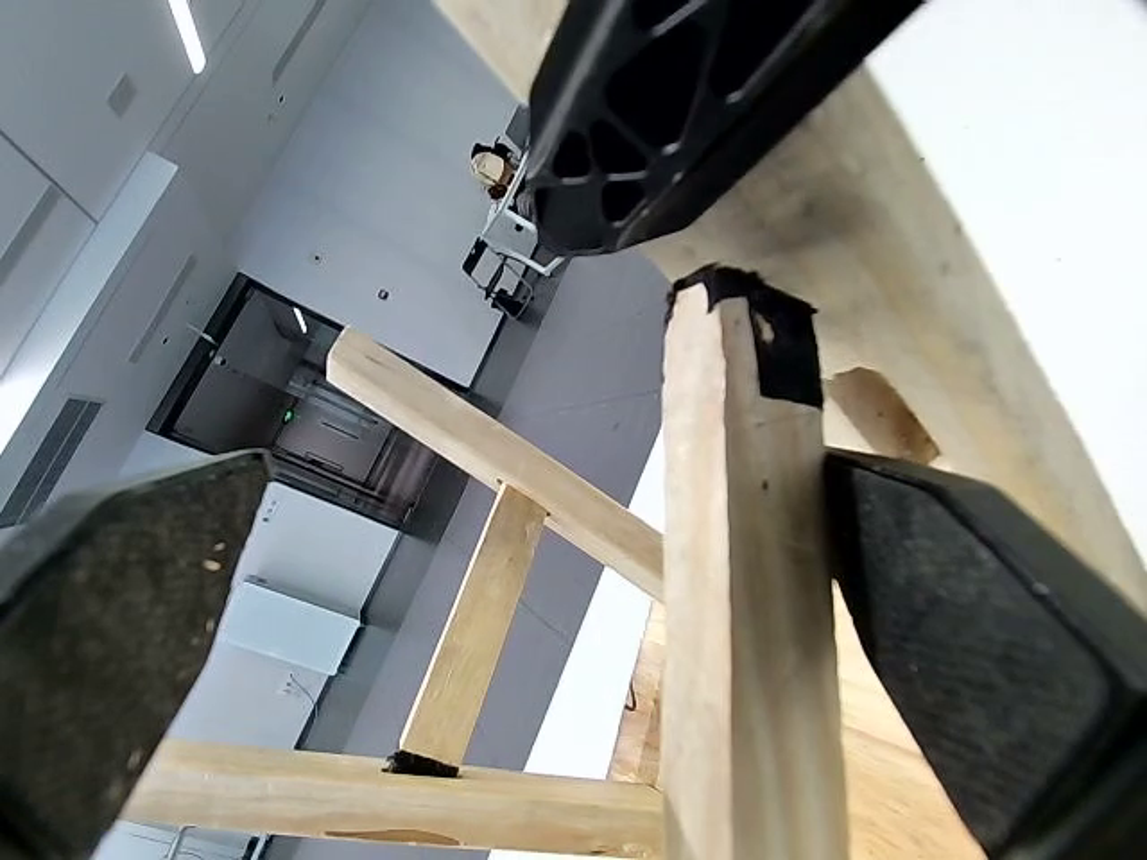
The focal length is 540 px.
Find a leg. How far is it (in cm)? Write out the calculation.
Position in the image: (733, 590)
Edge pixels: (665, 570), (824, 560)
Size in the image = √((824 - 665)² + (570 - 560)²) = 159 px
Physical size ≈ 2.2 cm
Distance from the camera = focal length · physical size / size in the image = 540 · 2.2 / 159 = 7.5 cm
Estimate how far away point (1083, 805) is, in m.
0.047
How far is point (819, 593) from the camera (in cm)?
7.4
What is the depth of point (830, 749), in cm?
7.1
